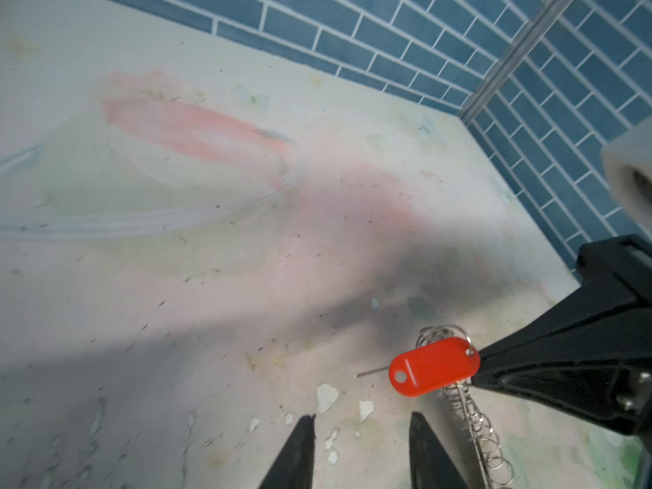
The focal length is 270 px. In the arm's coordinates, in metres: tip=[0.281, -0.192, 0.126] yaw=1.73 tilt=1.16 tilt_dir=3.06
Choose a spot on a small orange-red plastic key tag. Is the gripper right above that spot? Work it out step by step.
Small orange-red plastic key tag: at (439, 364)
Where the gripper would land: (275, 445)
Gap right in the image ~ 0.043 m
Gap up in the image ~ 0.024 m
Image right, in the arm's axes = (cos(yaw), sin(yaw)) = (cos(1.73), sin(1.73)) = (-0.159, 0.987)
Image up, in the arm's axes = (-sin(yaw), cos(yaw)) = (-0.987, -0.159)
Move = gap right * image right + gap up * image up = 0.043 * (-0.159, 0.987) + 0.024 * (-0.987, -0.159) = (-0.031, 0.039) m
Target = tip + move = (0.281, -0.192) + (-0.031, 0.039) = (0.250, -0.153) m
Length of the move = sqrt((-0.031)**2 + 0.039**2) = 0.050 m
Lined up (within 0.02 m)? 0.050 >= 0.02, so no
